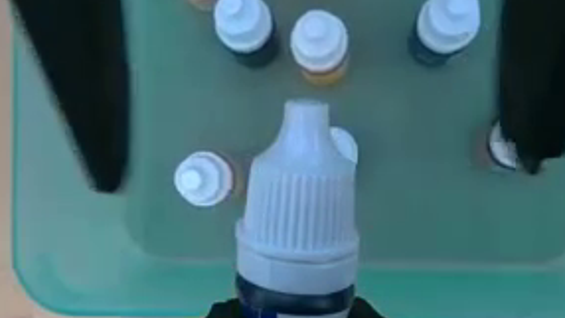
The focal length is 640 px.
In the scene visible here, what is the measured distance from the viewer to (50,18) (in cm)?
8.6

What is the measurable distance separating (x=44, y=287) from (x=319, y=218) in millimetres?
129

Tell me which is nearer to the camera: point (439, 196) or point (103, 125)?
point (103, 125)

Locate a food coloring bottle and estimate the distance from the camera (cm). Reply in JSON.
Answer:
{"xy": [295, 287], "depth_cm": 9.3}

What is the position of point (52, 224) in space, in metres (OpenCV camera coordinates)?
(-0.074, 0.021, 0.198)

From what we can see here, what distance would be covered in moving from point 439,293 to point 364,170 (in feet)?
0.171

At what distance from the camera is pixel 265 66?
0.243m

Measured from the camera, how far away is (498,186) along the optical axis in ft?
0.774

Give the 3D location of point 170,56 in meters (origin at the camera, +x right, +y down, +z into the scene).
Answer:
(-0.044, -0.039, 0.248)

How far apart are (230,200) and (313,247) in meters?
0.152

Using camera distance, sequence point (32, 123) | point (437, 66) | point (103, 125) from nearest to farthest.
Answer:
point (103, 125) → point (32, 123) → point (437, 66)

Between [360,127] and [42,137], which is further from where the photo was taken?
[360,127]

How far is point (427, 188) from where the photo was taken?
0.781 ft

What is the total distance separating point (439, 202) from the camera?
0.778ft

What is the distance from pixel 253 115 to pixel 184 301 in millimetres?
76

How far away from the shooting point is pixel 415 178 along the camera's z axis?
0.783ft

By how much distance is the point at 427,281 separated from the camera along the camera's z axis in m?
0.236

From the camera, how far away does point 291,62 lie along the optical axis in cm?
24.3
